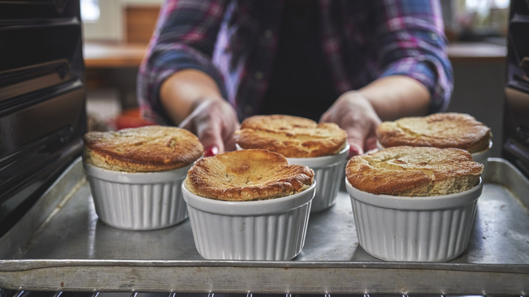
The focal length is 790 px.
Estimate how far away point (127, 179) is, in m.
0.594
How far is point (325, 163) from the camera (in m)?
0.621
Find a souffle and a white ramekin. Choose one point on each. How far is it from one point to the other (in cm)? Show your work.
Souffle: at (414, 171), depth ≈ 54.7 cm
White ramekin: at (414, 224), depth ≈ 54.5 cm
Gap in the image plane ≈ 3.7 cm
Depth gap = 54.7 - 54.5 = 0.2 cm
Distance = √(gap in the image plane² + depth gap²) = √(3.7² + 0.2²) = 3.7 cm
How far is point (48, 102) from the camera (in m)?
0.604
